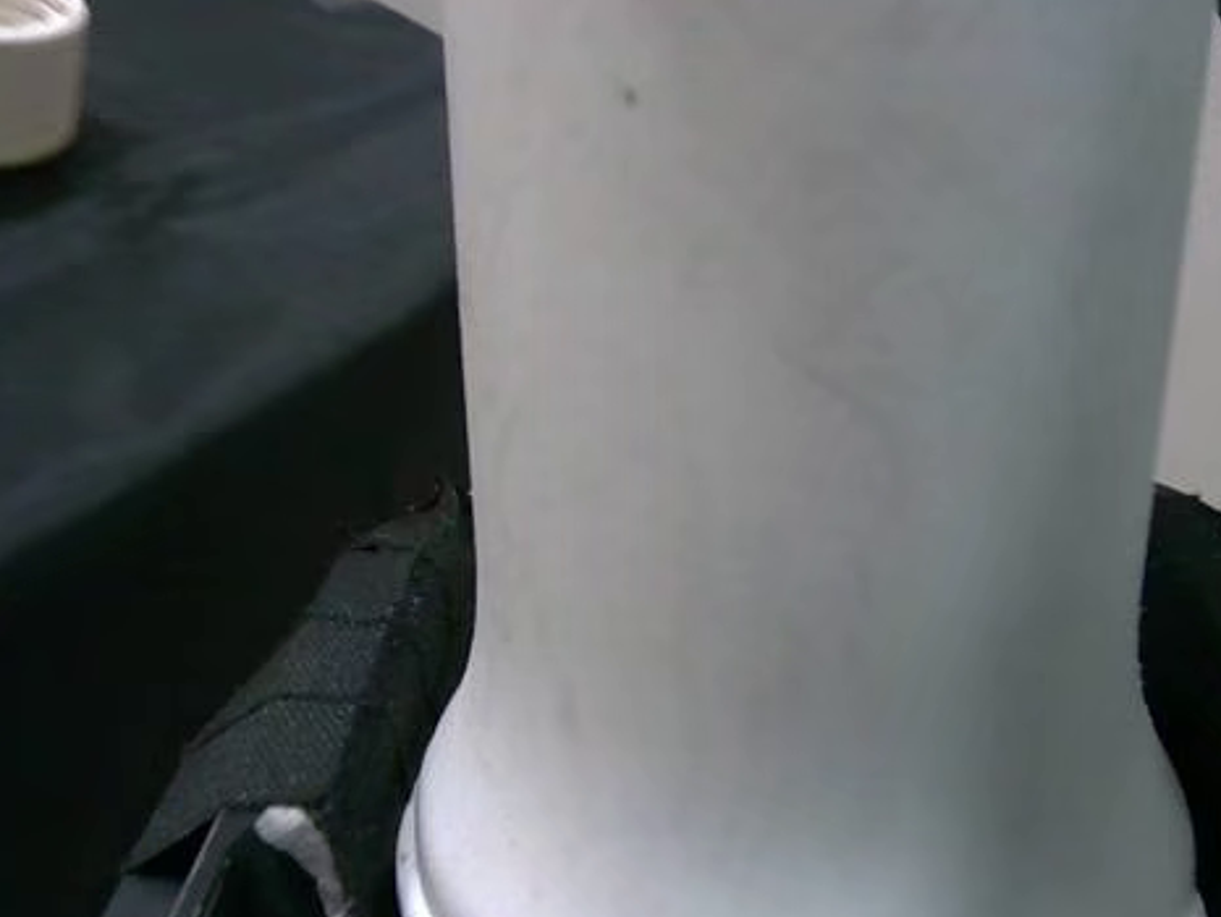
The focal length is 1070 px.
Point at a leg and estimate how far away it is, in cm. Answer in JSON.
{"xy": [821, 417], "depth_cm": 5.3}
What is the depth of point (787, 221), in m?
0.052
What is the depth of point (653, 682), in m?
0.057
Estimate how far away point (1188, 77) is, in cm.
6.1
